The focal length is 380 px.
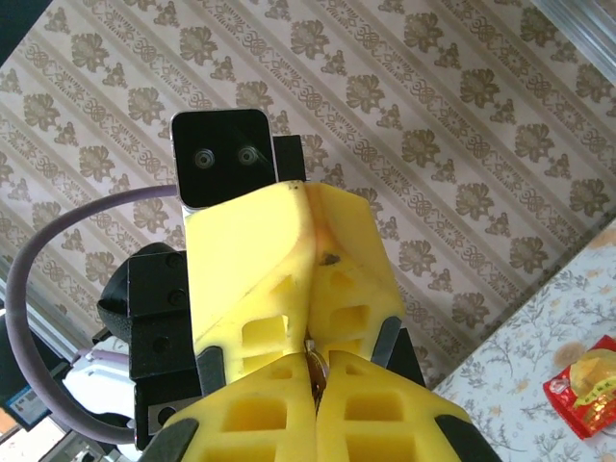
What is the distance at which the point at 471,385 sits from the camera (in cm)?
55.0

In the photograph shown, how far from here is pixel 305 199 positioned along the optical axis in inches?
2.85

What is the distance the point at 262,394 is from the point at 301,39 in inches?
27.12

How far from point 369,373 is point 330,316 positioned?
14mm

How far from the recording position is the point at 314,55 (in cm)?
65.6

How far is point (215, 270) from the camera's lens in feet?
0.26

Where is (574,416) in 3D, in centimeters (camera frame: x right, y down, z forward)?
(26.7, 18.8, 37.6)

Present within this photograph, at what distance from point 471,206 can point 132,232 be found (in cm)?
62.5

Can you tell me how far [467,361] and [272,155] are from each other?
0.56 metres

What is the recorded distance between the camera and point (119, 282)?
0.673 feet

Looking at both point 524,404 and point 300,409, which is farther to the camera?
point 524,404

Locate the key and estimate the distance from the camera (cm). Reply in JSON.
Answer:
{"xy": [314, 364], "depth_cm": 8.3}

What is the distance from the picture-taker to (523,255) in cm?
66.6

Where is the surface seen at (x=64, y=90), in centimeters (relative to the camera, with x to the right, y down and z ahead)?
(-45.7, -26.0, 69.0)

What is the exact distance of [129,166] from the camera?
693mm

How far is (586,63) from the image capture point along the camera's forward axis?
0.63 meters

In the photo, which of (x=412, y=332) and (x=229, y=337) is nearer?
(x=229, y=337)

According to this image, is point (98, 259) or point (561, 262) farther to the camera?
point (98, 259)
